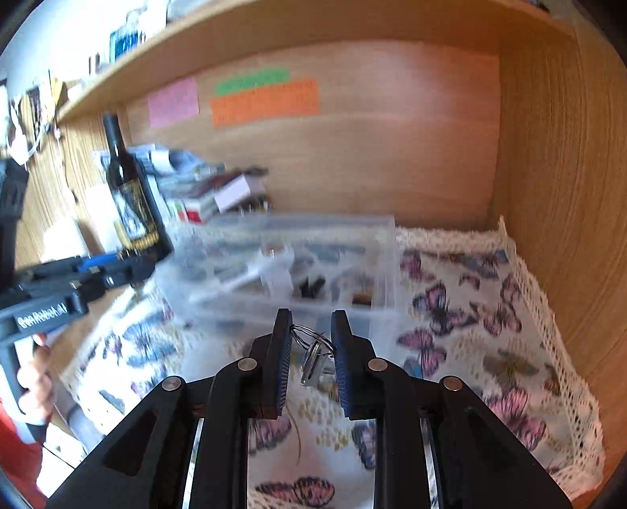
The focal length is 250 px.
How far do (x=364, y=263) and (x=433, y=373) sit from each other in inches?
7.32

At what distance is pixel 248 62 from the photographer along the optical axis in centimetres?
32.3

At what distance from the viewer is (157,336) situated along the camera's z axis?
9.79 inches

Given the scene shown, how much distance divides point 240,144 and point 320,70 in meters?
0.204

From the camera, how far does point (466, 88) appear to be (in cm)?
27.3

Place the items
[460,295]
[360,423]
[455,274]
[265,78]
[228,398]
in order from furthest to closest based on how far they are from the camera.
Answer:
[265,78] → [455,274] → [460,295] → [360,423] → [228,398]

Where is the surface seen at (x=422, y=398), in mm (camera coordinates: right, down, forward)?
(35, 46, 65)

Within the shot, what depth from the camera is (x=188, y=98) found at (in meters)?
0.376

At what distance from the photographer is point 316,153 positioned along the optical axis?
1.333ft

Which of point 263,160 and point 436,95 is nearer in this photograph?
point 436,95

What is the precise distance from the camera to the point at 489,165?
332 millimetres

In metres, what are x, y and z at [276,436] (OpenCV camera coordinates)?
(-0.029, 0.147, 0.158)

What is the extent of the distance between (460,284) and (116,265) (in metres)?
0.359

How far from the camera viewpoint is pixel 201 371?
21.2 centimetres

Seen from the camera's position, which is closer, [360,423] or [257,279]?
[360,423]

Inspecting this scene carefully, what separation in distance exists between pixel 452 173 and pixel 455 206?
0.207 feet

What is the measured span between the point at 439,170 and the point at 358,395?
0.410 metres

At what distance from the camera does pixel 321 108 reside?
0.359 metres

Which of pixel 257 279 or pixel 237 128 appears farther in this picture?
pixel 237 128

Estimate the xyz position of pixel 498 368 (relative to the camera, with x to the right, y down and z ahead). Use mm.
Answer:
(172, 105, 164)

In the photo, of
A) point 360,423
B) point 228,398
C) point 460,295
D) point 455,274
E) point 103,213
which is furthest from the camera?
point 103,213

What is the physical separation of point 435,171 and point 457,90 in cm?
15.3

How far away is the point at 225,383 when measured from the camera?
6.6 centimetres
